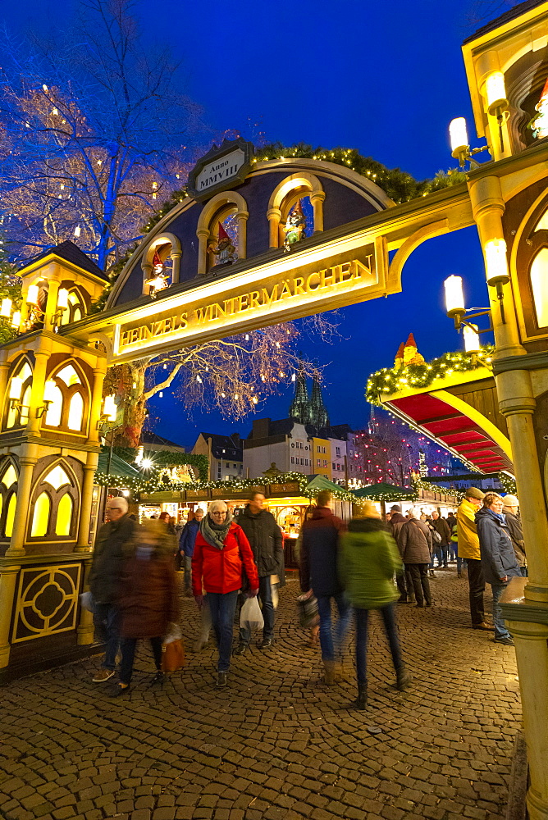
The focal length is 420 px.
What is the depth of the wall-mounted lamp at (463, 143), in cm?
317.2
